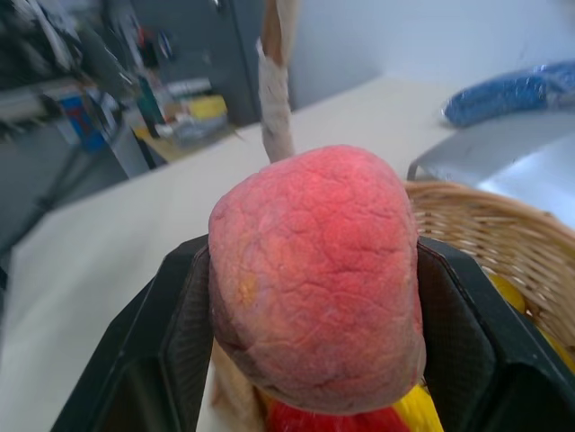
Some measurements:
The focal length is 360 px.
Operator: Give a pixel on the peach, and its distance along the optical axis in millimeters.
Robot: x=314, y=279, 67 millimeters
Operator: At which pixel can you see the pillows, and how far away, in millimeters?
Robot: I can't tell, because I don't see any pillows.
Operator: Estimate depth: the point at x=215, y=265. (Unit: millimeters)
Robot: 79 millimeters
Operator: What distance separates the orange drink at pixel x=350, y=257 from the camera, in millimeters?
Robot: I don't see the orange drink anywhere in the frame.
